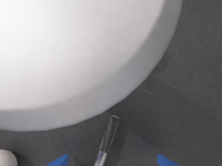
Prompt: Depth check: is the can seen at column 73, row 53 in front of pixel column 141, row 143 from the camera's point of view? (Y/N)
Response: Y.

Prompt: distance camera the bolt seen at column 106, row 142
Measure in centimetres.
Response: Approximately 13.7 cm.

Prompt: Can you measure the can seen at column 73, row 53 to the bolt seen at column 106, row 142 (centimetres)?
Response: Approximately 12.9 cm.

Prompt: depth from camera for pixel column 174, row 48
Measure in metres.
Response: Approximately 0.158 m.

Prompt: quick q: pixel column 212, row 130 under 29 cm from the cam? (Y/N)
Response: Y.

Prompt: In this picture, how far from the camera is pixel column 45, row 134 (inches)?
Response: Approximately 6.0 in.

